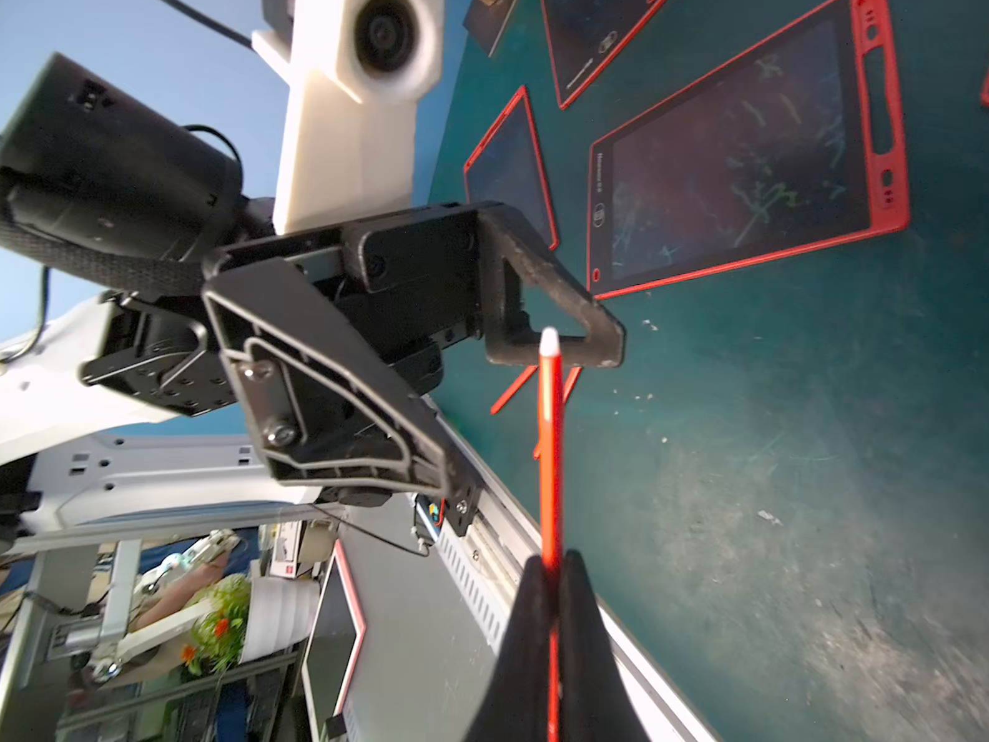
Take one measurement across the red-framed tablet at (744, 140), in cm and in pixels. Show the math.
Physical size ≈ 22.3 cm
Opposite edges: (589, 176), (900, 105)
Apparent size = √((900 − 589)² + (176 − 105)²) = 319 px
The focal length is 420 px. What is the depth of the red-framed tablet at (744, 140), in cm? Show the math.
Distance = focal length × physical size / apparent size = 420 × 22.3 / 319 = 29.4 cm
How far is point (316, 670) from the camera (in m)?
0.732
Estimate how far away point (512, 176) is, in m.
0.497
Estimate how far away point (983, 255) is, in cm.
19.3
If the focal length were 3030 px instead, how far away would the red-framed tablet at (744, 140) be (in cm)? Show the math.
Distance = focal length × physical size / apparent size = 3030 × 22.3 / 319 = 211.8 cm
